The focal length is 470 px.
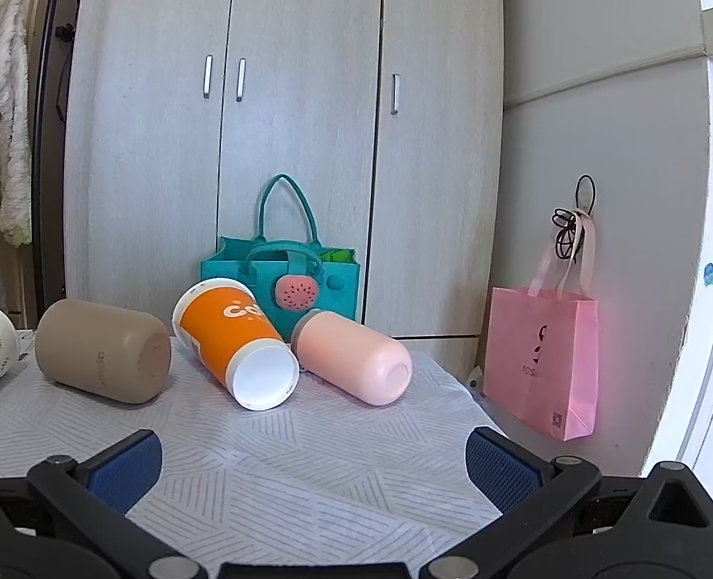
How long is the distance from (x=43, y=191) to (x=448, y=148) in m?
1.036

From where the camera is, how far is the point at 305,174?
1.041 m

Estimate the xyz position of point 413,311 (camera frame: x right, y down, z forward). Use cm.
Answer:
(14.4, 5.4, 119.9)

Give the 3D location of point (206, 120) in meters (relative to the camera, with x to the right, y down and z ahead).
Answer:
(-0.318, -0.375, 0.949)

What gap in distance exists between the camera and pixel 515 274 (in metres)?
1.169

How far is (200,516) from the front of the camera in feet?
0.754

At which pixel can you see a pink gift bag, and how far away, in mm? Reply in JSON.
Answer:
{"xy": [541, 360], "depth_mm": 891}

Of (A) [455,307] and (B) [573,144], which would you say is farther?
(A) [455,307]

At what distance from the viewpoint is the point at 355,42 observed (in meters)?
1.010

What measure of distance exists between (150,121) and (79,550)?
1033mm

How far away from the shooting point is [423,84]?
1082 mm

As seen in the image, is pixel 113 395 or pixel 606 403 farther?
pixel 606 403

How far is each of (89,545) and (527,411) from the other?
0.981 metres

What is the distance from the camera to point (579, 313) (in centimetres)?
78.1

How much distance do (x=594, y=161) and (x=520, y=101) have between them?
362mm

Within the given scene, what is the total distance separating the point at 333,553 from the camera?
8.55 inches

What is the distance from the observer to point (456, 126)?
1.133m

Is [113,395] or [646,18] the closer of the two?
[113,395]
